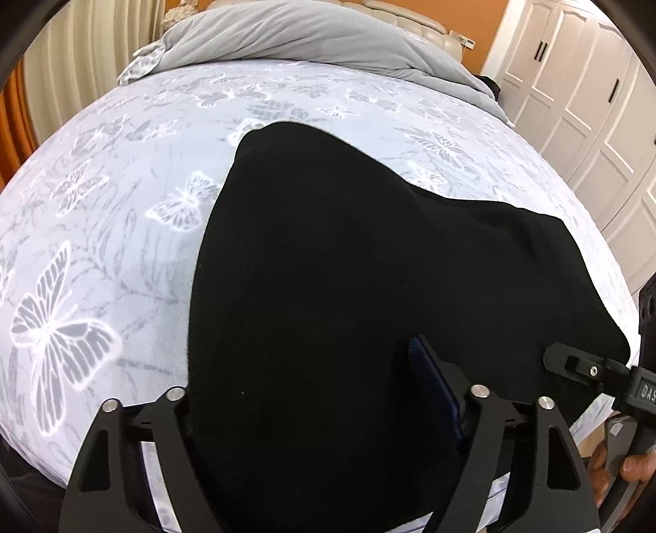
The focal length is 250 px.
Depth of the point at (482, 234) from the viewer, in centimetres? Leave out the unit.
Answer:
18.9
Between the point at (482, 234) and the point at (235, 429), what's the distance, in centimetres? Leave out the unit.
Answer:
22.0
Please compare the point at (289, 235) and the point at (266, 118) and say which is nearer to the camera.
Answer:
point at (289, 235)
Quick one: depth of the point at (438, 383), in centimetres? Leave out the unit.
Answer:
7.9
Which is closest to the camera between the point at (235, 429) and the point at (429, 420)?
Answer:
point at (235, 429)
